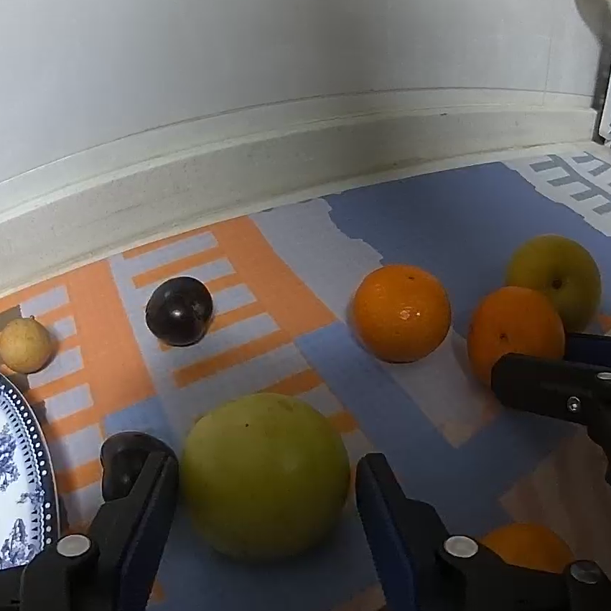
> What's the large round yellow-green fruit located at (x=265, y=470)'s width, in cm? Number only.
4.5
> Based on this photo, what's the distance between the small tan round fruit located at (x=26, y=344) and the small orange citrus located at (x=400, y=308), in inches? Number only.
6.2
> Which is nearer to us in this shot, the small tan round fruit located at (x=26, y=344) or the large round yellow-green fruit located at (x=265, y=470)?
large round yellow-green fruit
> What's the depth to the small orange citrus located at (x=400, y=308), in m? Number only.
0.158
